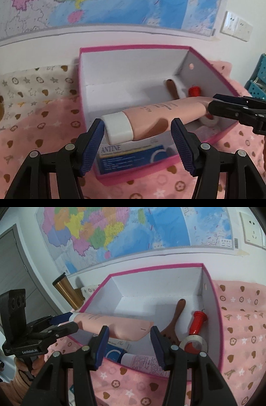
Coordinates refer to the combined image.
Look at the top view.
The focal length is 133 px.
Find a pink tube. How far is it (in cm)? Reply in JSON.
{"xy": [154, 118], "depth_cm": 12.6}
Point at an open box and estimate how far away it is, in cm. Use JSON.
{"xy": [135, 47], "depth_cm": 29.1}
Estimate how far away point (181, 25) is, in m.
0.328
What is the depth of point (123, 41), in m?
0.315
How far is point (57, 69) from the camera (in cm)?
27.5
